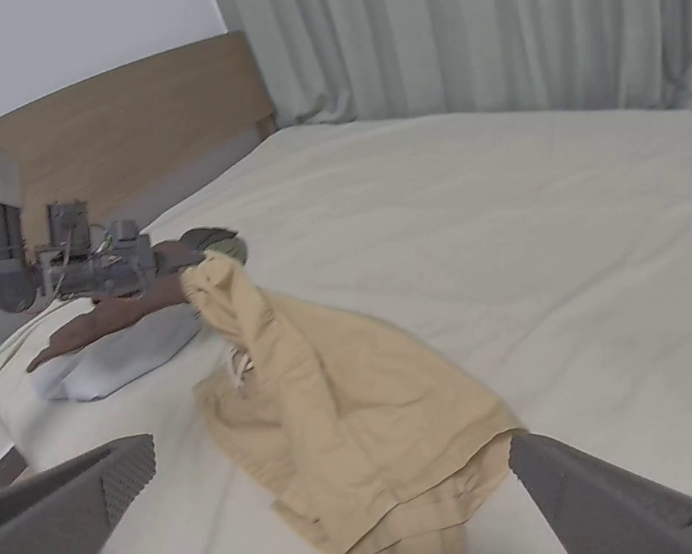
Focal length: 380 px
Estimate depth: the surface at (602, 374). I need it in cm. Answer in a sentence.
The estimated depth of the surface at (602, 374) from the camera is 38.2 cm.
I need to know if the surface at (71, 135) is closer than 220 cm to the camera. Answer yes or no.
yes
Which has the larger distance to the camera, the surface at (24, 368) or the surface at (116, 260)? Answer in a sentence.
When the surface at (24, 368) and the surface at (116, 260) are compared by camera distance, the farther is the surface at (24, 368).
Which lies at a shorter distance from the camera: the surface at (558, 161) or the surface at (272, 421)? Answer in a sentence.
The nearer to the camera, of the surface at (558, 161) and the surface at (272, 421), is the surface at (272, 421).
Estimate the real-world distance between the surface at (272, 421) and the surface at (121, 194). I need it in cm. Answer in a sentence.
distance from the surface at (272, 421) to the surface at (121, 194) is roughly 96.3 cm
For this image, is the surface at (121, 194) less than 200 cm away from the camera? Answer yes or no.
yes
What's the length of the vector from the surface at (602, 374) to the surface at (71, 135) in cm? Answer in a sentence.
The direct distance between the surface at (602, 374) and the surface at (71, 135) works out to 130.1 cm.
